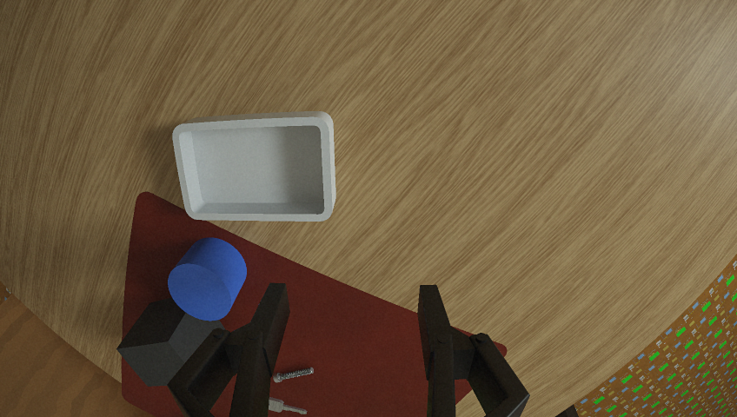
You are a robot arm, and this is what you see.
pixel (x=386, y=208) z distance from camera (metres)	0.255
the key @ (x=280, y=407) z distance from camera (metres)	0.346
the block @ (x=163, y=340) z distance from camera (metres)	0.234
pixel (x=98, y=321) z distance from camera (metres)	0.318
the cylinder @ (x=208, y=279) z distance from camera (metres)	0.238
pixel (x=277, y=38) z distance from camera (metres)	0.210
